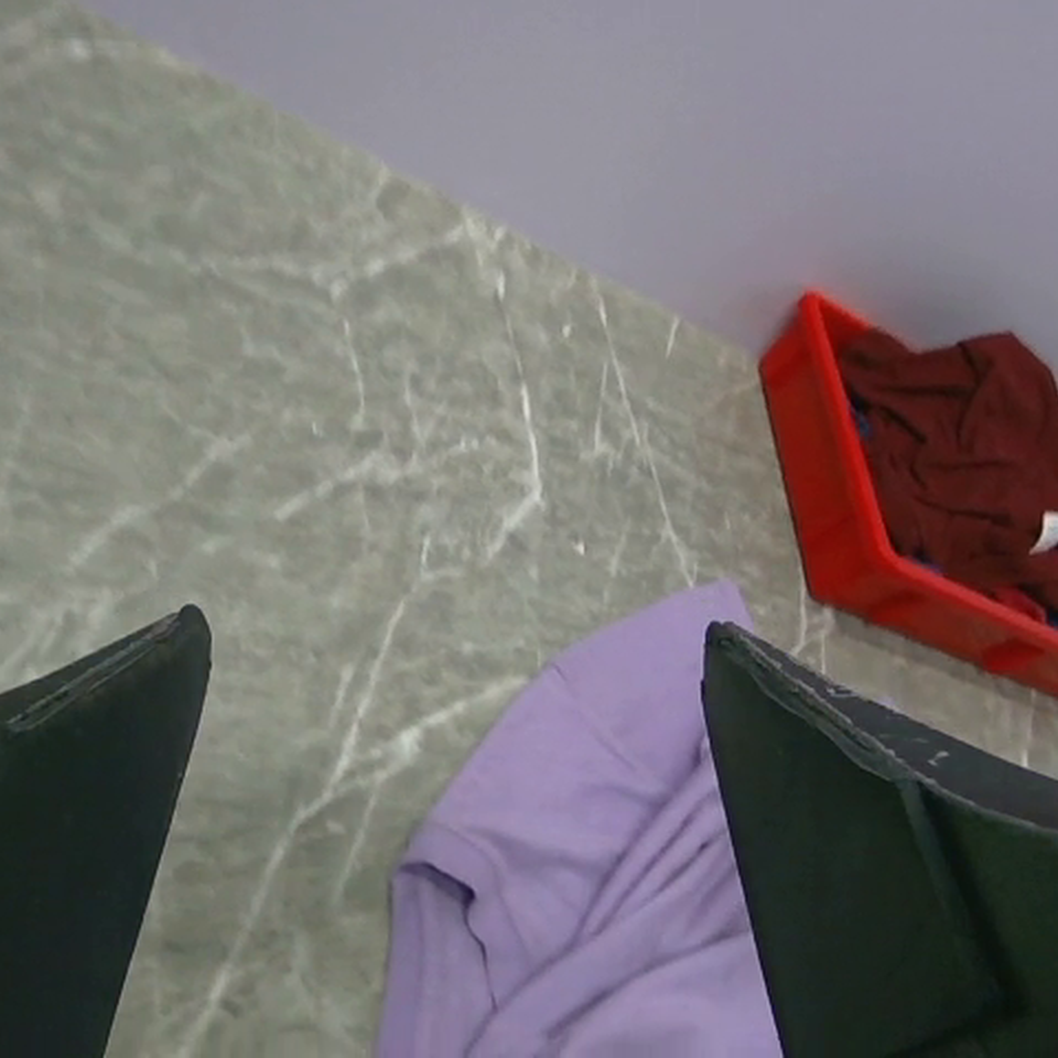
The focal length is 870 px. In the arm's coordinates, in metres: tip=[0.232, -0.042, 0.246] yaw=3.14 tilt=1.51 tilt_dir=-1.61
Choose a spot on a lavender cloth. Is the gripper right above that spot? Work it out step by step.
Lavender cloth: pixel (569, 920)
Where the gripper would land: (129, 901)
Offset right in the image ≈ 0.200 m
Offset up in the image ≈ 0.017 m (measured in the arm's xy plane; from this camera angle, the point appears below the landing spot)
Image right, in the arm's axes = (cos(yaw), sin(yaw)) = (cos(3.14), sin(3.14)) = (-1.000, 0.002)
Image up, in the arm's axes = (-sin(yaw), cos(yaw)) = (-0.002, -1.000)
Move = offset right × image right + offset up × image up = 0.200 × (-1.000, 0.002) + 0.017 × (-0.002, -1.000) = (-0.200, -0.017) m
Goal = tip + move = (0.232, -0.042) + (-0.200, -0.017) = (0.032, -0.059) m
Distance to move = √((-0.200)² + (-0.017)²) = 0.201 m
Lined up (within 0.02 m)? 0.201 ≥ 0.02, so no
